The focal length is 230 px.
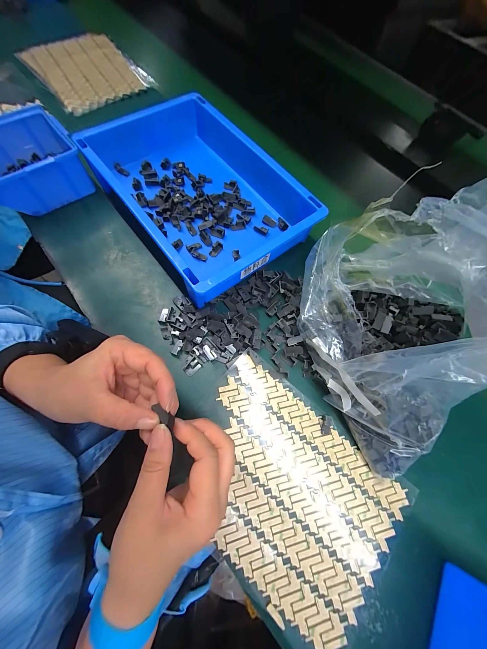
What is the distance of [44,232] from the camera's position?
330 mm

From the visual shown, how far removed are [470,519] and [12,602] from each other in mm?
421

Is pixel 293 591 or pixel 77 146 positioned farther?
pixel 77 146

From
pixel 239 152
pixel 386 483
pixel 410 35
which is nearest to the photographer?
pixel 386 483

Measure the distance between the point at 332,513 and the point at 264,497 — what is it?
0.075 metres

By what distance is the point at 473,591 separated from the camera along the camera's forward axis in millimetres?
198

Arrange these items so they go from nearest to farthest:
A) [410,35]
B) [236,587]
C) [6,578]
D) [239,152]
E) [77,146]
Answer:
[6,578] → [77,146] → [239,152] → [236,587] → [410,35]

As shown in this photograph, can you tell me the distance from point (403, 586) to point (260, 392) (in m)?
0.230

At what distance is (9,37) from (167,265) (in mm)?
667

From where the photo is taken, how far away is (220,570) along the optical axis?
0.516m

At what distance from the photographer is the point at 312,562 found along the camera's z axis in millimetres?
222

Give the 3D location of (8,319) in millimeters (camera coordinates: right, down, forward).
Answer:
(-240, -5, 228)

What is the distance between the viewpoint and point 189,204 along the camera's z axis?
0.347 metres

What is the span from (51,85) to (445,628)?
946 mm

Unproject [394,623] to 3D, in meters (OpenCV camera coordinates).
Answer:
(0.142, 0.283, 0.212)

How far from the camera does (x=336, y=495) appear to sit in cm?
24.4

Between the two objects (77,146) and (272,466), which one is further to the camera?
(77,146)

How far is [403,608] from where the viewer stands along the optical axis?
8.51 inches

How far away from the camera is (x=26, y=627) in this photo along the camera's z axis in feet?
0.448

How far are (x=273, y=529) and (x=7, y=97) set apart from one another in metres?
0.809

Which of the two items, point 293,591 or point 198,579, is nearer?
point 293,591

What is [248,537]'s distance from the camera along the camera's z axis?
223mm

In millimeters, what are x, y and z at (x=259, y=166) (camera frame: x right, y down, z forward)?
(24, -246, 354)
